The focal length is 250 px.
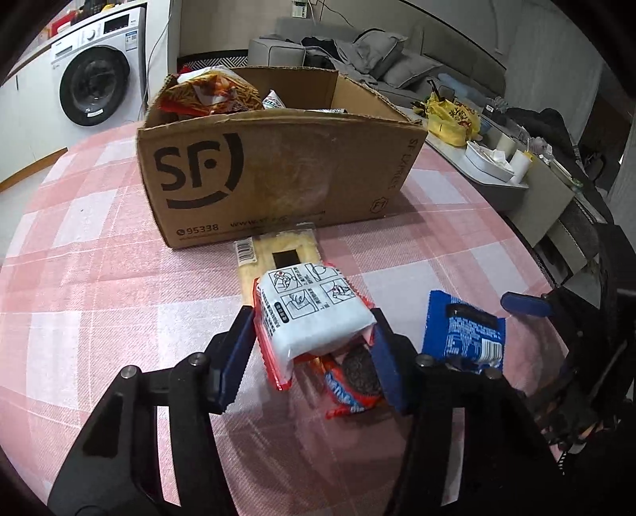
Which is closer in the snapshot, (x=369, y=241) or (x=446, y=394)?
(x=446, y=394)

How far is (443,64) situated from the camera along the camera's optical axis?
87.07 inches

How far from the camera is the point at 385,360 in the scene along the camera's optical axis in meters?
0.084

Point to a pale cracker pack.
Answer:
(278,258)

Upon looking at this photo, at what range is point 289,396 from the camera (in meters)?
0.160

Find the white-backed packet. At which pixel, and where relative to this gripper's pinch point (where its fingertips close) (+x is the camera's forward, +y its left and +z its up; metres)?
(312,314), offset (0.000, -0.002, -0.001)

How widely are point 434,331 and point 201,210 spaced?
0.766 ft

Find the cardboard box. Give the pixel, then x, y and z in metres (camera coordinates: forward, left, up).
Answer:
(274, 175), at (0.193, 0.029, 0.060)

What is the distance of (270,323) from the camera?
12.8 cm

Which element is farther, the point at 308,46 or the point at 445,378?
the point at 308,46

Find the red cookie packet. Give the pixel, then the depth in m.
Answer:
(350,381), 0.140 m

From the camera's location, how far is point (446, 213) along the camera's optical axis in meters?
0.344

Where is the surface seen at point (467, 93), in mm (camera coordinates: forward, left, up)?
(2111, -1957, 1941)

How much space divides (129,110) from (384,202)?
1.821 m

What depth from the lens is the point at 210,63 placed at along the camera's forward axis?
1.594 m

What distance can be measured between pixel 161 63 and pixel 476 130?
1.977 m

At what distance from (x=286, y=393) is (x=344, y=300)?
0.089 m

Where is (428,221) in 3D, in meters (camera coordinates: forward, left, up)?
(0.321, -0.169, 0.040)

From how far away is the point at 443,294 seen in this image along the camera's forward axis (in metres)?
0.224

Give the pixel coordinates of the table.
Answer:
[99,298]

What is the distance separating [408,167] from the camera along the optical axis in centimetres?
23.7

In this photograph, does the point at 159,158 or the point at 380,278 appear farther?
the point at 380,278
